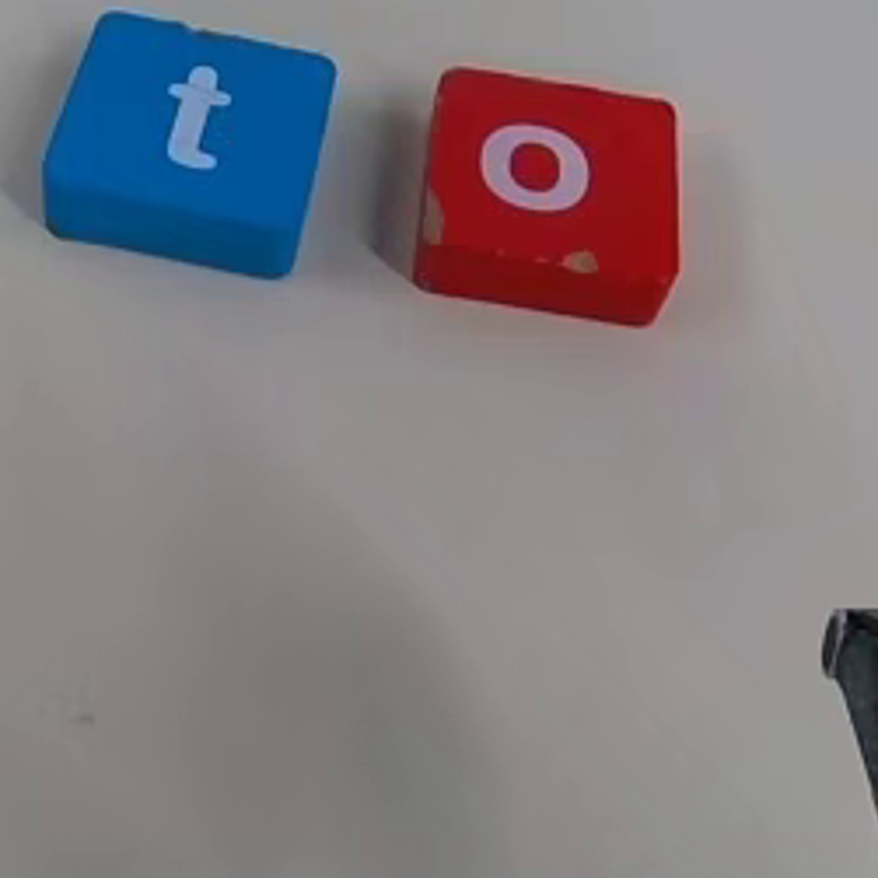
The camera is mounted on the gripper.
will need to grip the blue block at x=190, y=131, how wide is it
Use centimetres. 3.1
